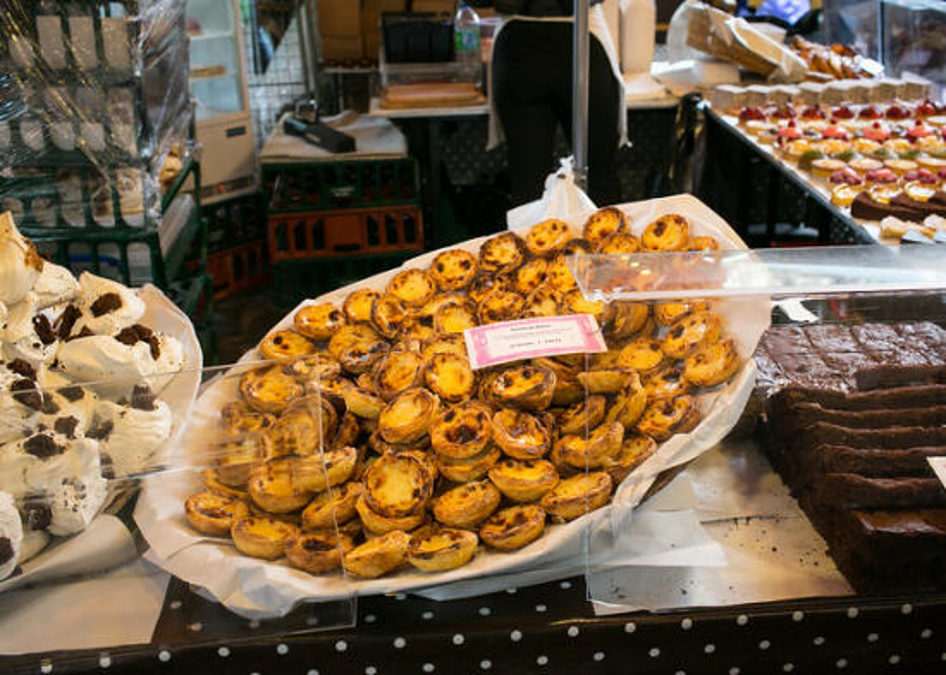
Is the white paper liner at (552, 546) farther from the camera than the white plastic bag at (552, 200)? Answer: no
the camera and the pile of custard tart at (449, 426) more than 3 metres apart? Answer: no
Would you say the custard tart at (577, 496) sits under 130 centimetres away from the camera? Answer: no
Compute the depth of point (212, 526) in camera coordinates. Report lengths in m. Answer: 1.693 metres
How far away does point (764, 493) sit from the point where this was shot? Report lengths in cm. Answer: 182.6 centimetres
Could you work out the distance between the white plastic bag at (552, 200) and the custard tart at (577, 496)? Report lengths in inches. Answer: 28.5 inches
